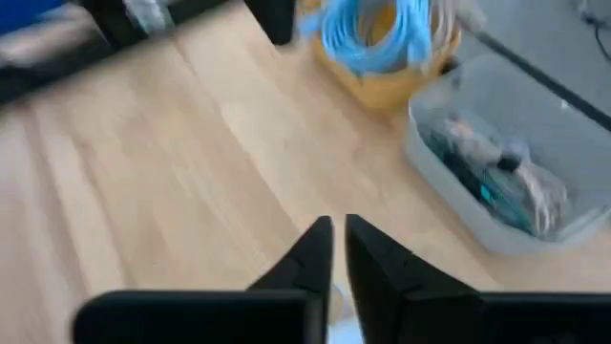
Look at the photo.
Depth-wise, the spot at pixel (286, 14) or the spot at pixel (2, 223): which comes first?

The spot at pixel (286, 14), it seems.

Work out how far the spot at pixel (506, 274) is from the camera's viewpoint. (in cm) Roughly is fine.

About 33 cm from the camera.

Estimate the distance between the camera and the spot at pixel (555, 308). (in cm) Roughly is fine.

The camera is 3 cm from the spot at pixel (555, 308).

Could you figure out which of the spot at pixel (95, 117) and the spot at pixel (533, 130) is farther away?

The spot at pixel (95, 117) is further.

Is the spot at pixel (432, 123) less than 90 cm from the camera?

yes

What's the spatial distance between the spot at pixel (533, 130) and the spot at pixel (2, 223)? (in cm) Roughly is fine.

Around 68 cm, point to point.

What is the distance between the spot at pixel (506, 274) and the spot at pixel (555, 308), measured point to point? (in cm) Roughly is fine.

That's roughly 36 cm.

